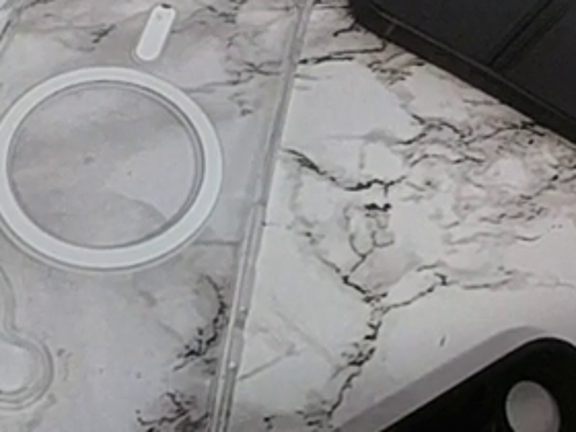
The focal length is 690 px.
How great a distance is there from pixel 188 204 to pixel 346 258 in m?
0.039

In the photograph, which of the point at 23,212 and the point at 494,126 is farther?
the point at 494,126

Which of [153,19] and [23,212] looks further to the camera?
[153,19]

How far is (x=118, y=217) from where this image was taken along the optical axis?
0.153 m

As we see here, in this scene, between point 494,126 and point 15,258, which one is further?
point 494,126

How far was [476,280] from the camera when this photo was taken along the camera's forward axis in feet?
0.557

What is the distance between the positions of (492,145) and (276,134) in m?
0.064

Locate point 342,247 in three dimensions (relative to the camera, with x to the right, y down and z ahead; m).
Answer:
(0.013, 0.008, 0.164)

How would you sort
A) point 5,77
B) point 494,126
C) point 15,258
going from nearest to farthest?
point 15,258, point 5,77, point 494,126

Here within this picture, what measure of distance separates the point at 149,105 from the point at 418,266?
0.077 meters

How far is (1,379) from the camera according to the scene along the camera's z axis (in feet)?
0.426

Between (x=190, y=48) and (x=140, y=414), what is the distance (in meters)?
0.096

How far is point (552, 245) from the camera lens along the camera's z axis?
183mm

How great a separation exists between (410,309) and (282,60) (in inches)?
2.98

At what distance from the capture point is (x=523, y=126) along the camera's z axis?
201 mm

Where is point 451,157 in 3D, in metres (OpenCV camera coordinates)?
(0.044, -0.017, 0.187)

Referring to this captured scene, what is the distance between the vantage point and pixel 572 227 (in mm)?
188

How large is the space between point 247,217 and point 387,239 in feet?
0.114

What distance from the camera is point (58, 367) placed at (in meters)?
0.134

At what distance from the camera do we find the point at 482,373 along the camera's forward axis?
0.155 metres

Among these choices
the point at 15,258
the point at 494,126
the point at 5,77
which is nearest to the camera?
the point at 15,258

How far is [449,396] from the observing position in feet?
0.490

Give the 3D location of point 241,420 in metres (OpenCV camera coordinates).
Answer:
(-0.010, 0.041, 0.138)
